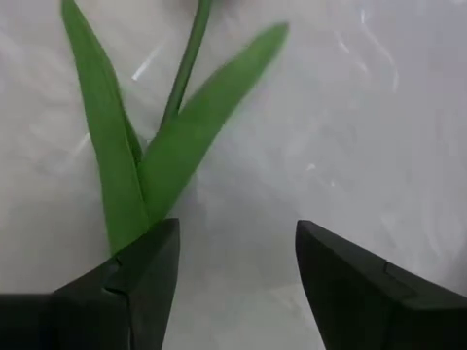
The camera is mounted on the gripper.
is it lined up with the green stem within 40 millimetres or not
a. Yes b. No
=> b.
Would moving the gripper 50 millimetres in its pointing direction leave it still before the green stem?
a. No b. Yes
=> a.
